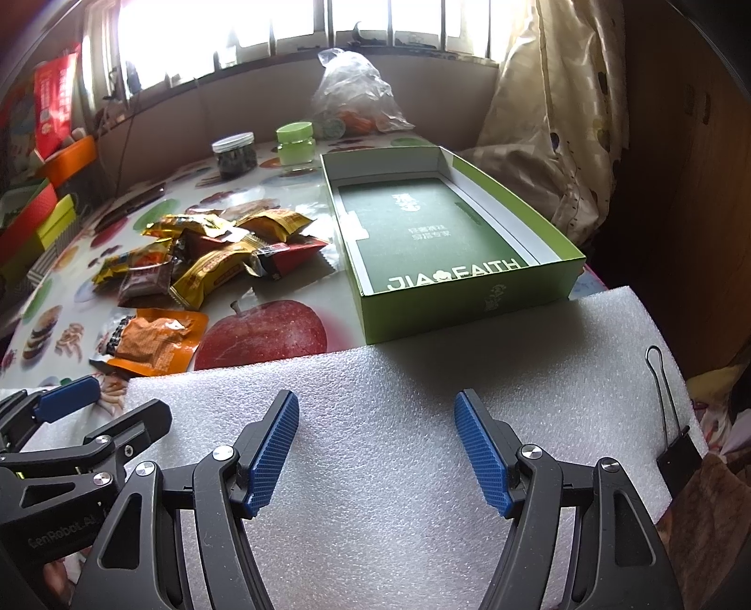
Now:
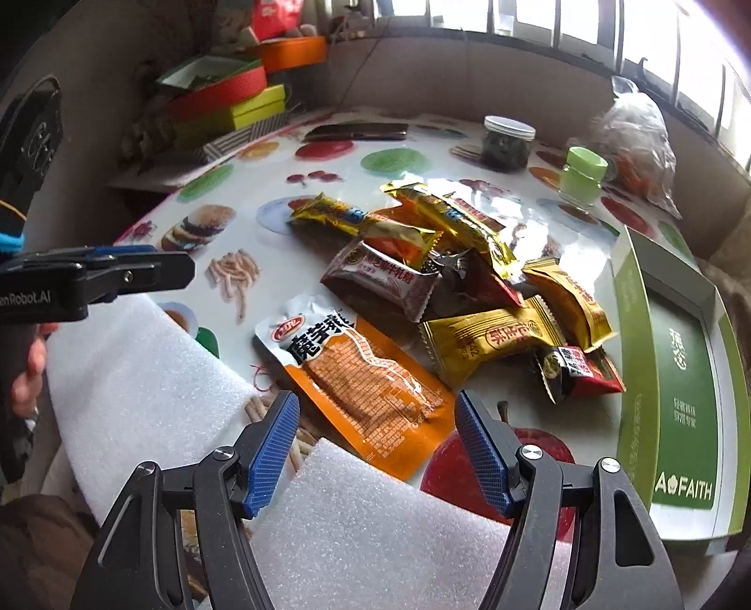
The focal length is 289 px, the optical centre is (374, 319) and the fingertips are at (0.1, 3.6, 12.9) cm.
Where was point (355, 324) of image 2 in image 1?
[136, 315]
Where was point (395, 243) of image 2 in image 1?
[148, 257]
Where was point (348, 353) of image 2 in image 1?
[134, 330]
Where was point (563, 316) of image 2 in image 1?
[266, 233]
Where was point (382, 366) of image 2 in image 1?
[152, 324]
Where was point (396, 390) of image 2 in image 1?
[161, 331]
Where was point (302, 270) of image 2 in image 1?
[106, 308]
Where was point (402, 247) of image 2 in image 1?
[151, 257]
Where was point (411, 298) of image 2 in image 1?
[161, 280]
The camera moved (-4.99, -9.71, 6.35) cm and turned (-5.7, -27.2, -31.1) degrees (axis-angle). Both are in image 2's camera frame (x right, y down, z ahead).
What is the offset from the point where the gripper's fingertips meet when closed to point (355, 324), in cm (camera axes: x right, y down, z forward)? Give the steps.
Match in image 1: (136, 315)
Lens distortion: too large to triangulate
Estimated depth ~ 16.3 cm
Right of the camera = (x - centre x) * depth / focal length = (355 - 374) * 16.3 / 289 = -1.1 cm
Down from the camera = (y - centre y) * depth / focal length = (324 - 319) * 16.3 / 289 = 0.3 cm
Offset = (right, down, depth) - fingertips = (-1.1, 0.3, 16.3) - (0.1, 3.6, 12.9) = (-1.2, -3.3, 3.4) cm
Is that point where the fingertips would close? no
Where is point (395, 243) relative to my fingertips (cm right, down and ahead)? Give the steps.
Match in image 1: (148, 257)
Lens distortion: too large to triangulate
Estimated depth ~ 18.0 cm
Right of the camera = (x - centre x) * depth / focal length = (395 - 374) * 18.0 / 289 = 1.3 cm
Down from the camera = (y - centre y) * depth / focal length = (243 - 319) * 18.0 / 289 = -4.7 cm
Offset = (right, down, depth) - fingertips = (1.3, -4.7, 18.0) - (0.1, 3.6, 12.9) = (1.2, -8.3, 5.1) cm
Is that point where the fingertips would close? no
